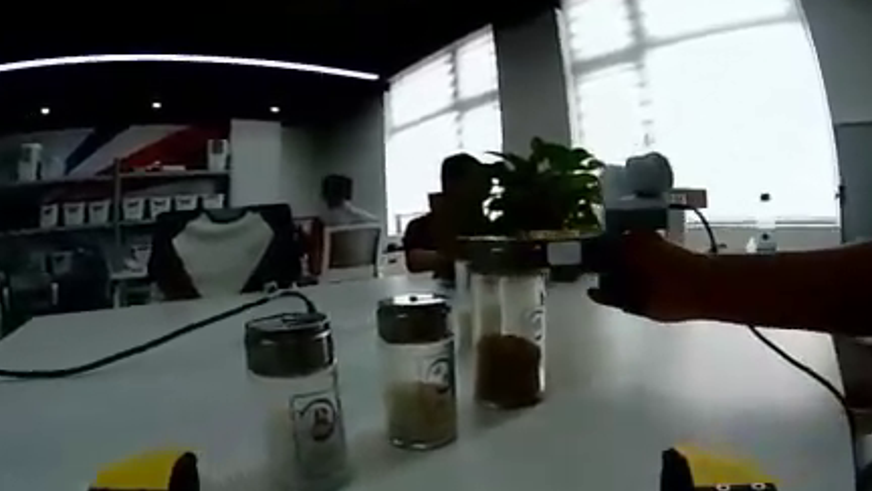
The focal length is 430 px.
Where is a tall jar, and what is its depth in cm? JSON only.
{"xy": [507, 267], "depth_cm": 28.4}
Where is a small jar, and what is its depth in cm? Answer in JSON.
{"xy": [416, 344], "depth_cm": 23.3}
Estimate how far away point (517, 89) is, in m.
2.943
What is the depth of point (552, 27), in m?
2.621
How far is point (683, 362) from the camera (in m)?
0.350
